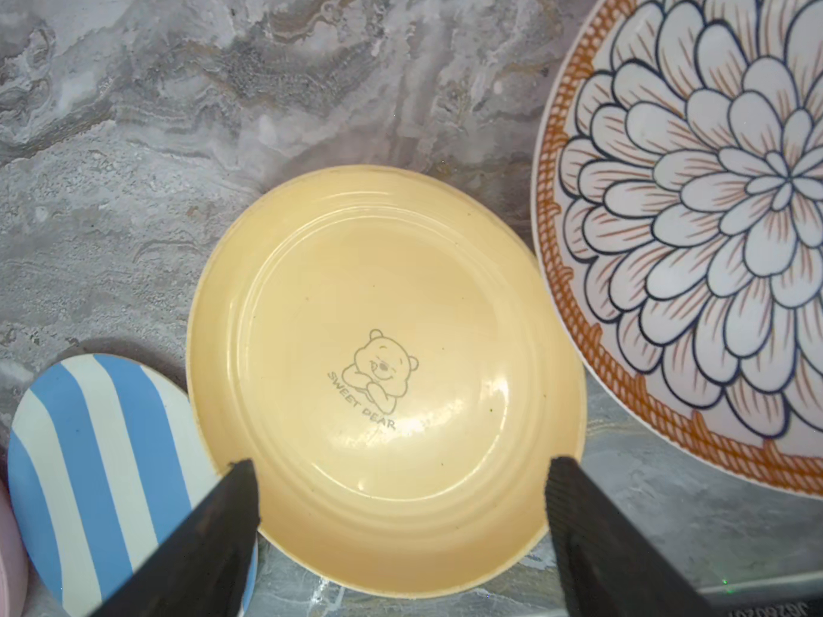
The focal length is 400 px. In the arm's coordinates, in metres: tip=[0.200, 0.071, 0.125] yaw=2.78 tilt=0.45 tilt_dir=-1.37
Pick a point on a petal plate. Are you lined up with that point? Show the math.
Petal plate: pixel (767, 182)
Going straight down, the gripper lands at: (455, 342)
Error right in the picture: about 0.126 m
Error up in the picture: about 0.073 m
Picture right, in the arm's axes = (cos(yaw), sin(yaw)) = (cos(2.78), sin(2.78)) = (-0.935, 0.354)
Picture up, in the arm's axes = (-sin(yaw), cos(yaw)) = (-0.354, -0.935)
Move = error right * picture right + error up * picture up = 0.126 * (-0.935, 0.354) + 0.073 * (-0.354, -0.935) = (-0.144, -0.024) m
Target = tip + move = (0.200, 0.071) + (-0.144, -0.024) = (0.056, 0.047) m
Distance to move = sqrt((-0.144)^2 + (-0.024)^2) = 0.146 m
Lined up (within 0.02 m)? 0.146 >= 0.02, so no
